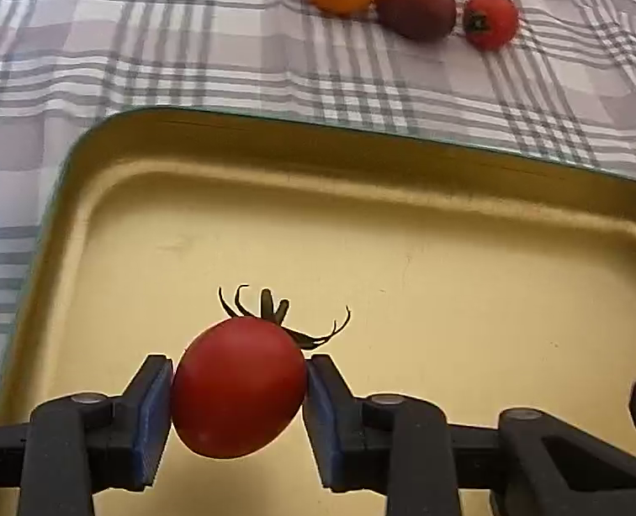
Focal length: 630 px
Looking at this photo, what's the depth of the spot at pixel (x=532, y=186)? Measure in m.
Approximately 0.280 meters.
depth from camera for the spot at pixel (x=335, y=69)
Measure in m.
Somewhere near 0.297 meters.
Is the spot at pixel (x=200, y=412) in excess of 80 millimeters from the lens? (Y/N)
Y
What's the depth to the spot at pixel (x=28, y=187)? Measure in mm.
235 millimeters, roughly.
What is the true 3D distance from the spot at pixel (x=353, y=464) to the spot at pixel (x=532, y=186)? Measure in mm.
The distance is about 212 millimeters.
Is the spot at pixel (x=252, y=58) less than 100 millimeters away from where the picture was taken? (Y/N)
N
